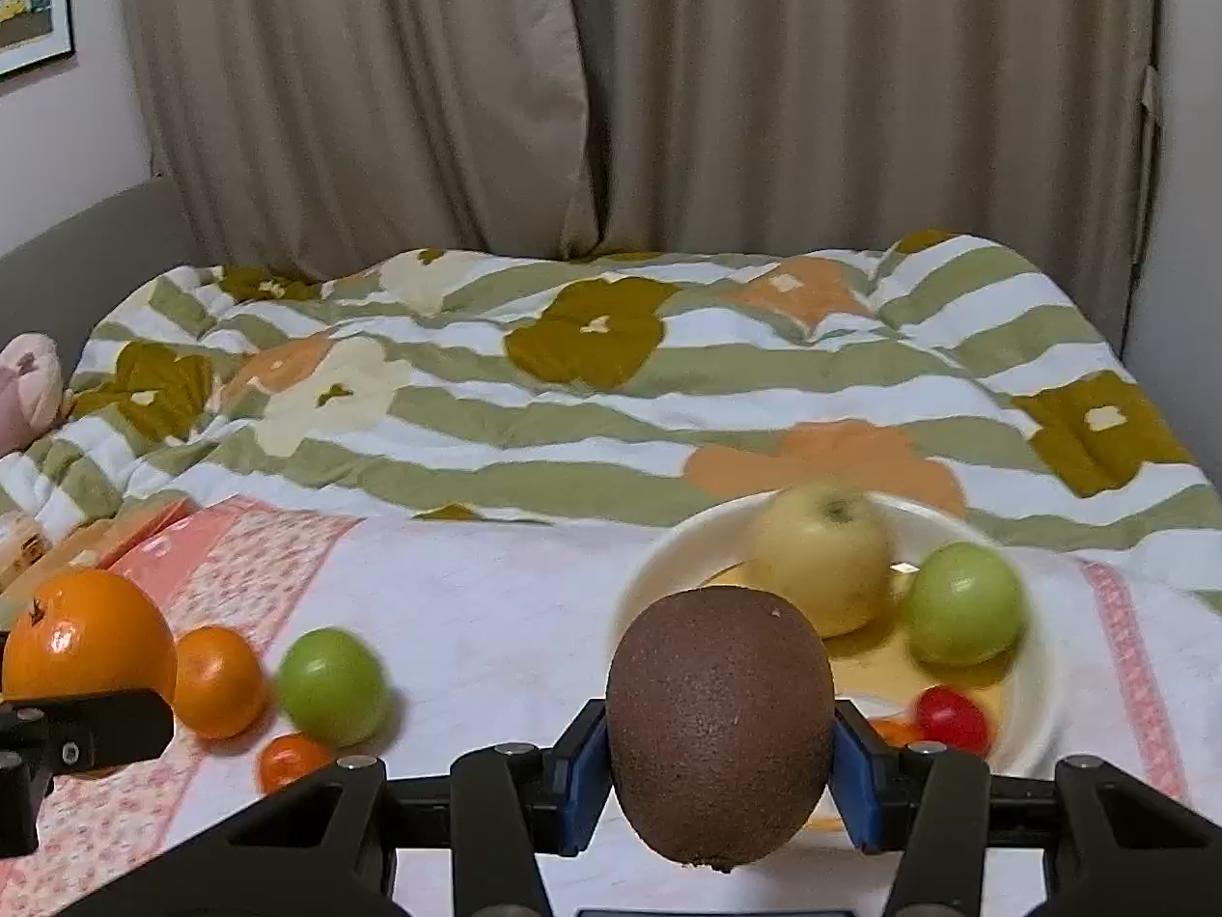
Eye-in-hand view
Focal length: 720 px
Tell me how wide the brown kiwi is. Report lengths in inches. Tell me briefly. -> Just about 1.6 in.
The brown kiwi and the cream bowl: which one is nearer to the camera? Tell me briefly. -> The closer one is the brown kiwi.
